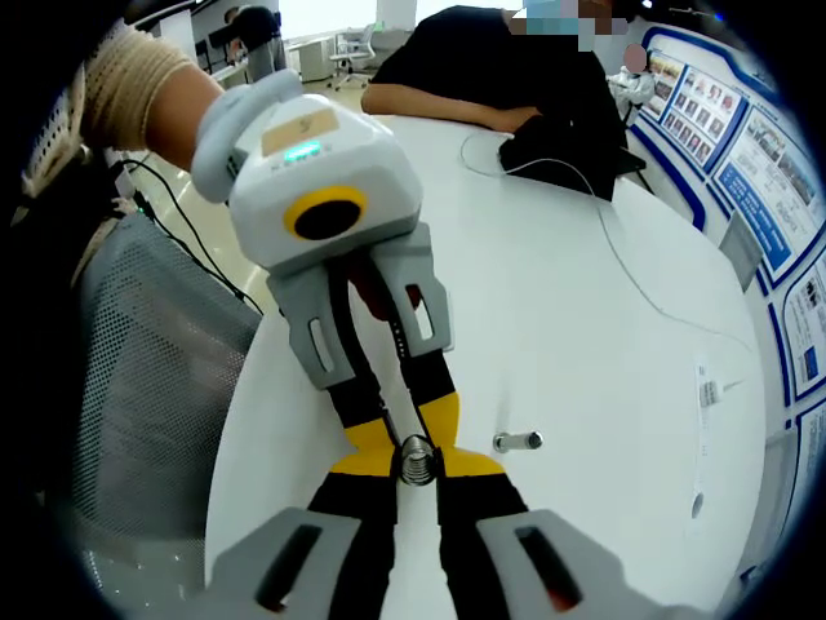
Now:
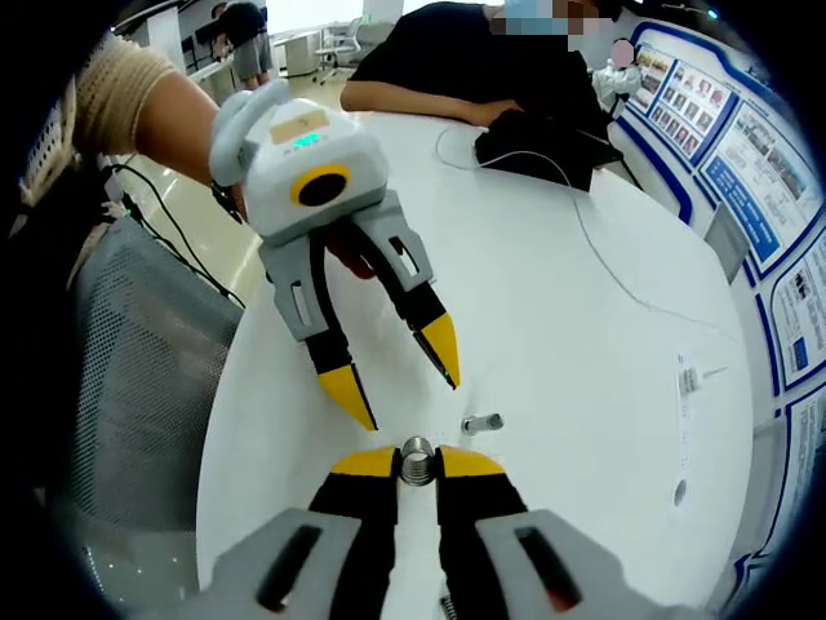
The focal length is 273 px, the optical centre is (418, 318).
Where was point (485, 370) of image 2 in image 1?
[516, 384]
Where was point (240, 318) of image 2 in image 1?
[258, 325]
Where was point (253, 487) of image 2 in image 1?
[269, 502]
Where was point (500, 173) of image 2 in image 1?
[525, 181]
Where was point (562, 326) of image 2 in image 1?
[590, 338]
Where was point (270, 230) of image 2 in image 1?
moved
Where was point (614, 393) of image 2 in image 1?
[639, 406]
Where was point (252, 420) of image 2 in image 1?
[269, 433]
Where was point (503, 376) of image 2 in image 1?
[534, 390]
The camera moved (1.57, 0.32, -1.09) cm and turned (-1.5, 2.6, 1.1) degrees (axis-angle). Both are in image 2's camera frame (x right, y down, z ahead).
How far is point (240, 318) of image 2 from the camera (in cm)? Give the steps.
Match in image 1: (258, 325)
Lens distortion: too large to triangulate
Depth by eye ≈ 23.7 cm
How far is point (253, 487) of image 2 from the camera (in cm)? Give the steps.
Match in image 1: (269, 502)
Lens distortion: too large to triangulate
Depth by eye ≈ 16.9 cm
